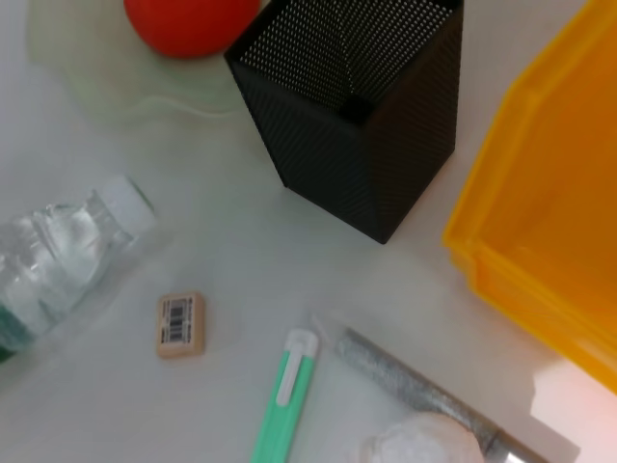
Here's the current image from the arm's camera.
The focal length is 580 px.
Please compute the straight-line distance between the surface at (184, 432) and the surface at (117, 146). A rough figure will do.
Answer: Approx. 0.19 m.
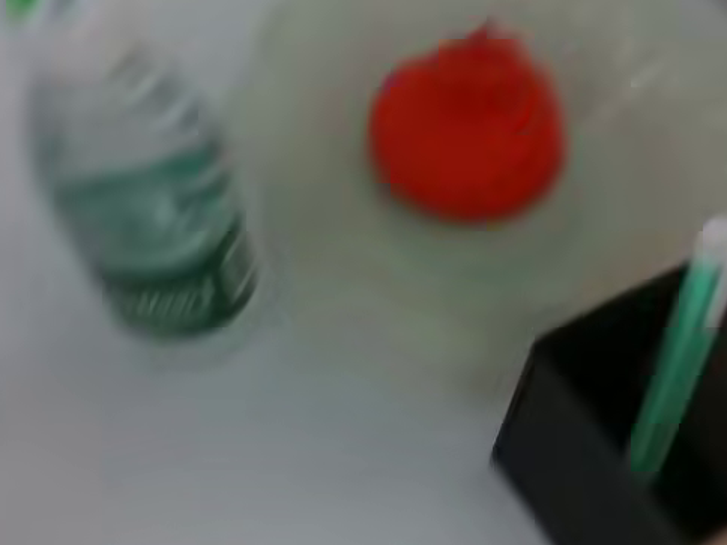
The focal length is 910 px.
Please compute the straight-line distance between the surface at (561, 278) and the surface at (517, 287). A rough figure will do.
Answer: Approx. 0.02 m.
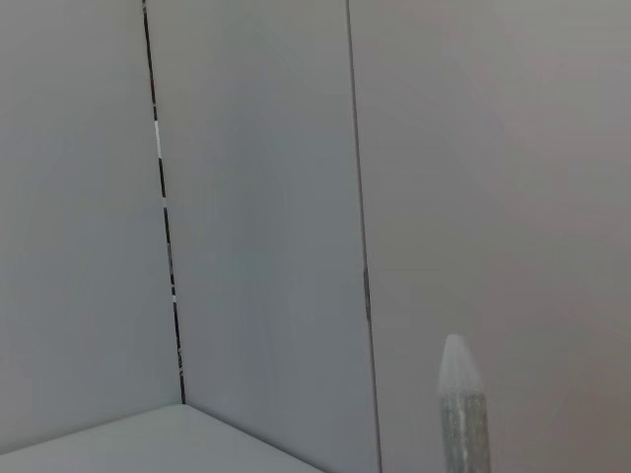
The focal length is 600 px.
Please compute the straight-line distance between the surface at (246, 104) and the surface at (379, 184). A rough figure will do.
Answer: Approx. 0.22 m.
